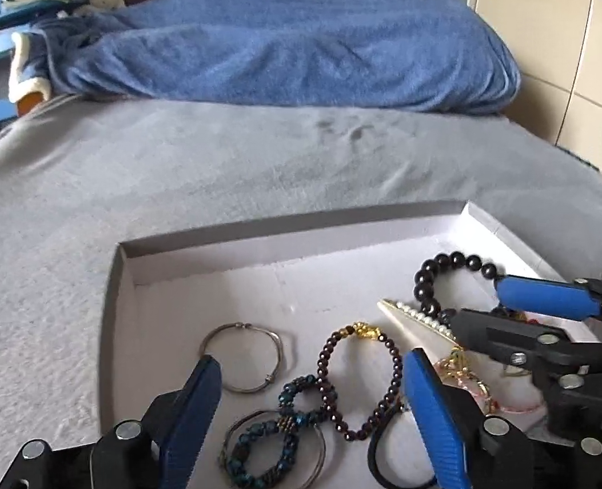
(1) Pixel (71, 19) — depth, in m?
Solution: 0.689 m
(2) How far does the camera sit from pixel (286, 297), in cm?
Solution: 22.5 cm
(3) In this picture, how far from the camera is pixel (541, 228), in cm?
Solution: 35.5 cm
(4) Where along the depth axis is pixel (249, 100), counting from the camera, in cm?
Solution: 75.2 cm
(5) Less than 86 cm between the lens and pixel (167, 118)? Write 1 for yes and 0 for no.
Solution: 1
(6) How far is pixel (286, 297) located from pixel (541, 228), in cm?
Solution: 33.0 cm
